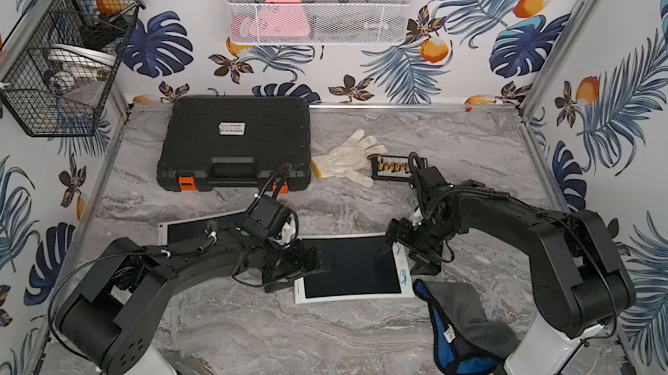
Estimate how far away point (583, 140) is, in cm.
102.2
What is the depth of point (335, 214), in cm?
102.0
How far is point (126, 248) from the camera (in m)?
0.495
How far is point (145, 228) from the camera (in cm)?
99.2
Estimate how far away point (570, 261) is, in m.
0.498
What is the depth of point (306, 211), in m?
1.024
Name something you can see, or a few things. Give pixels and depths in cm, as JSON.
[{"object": "black plastic tool case", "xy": [238, 142], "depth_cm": 107.2}, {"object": "white knit work glove", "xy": [350, 159], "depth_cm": 112.1}]
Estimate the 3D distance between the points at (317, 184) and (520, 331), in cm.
53.7
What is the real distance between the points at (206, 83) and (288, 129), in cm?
31.2
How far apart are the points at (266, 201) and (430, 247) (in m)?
0.333
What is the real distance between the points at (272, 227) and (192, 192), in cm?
37.6
